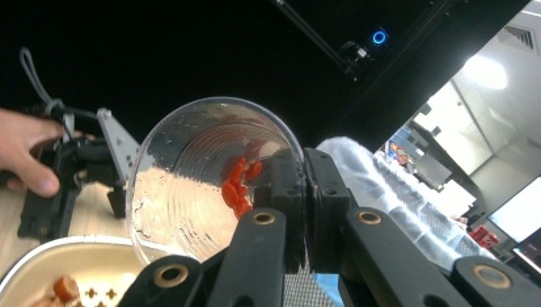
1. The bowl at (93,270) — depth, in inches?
Roughly 7.8 in from the viewpoint.
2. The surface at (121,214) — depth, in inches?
Roughly 14.9 in from the viewpoint.
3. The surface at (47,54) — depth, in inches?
Roughly 33.7 in from the viewpoint.
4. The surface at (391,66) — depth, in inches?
Roughly 48.4 in from the viewpoint.
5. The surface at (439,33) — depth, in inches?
Roughly 44.9 in from the viewpoint.
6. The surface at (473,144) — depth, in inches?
Roughly 161.5 in from the viewpoint.
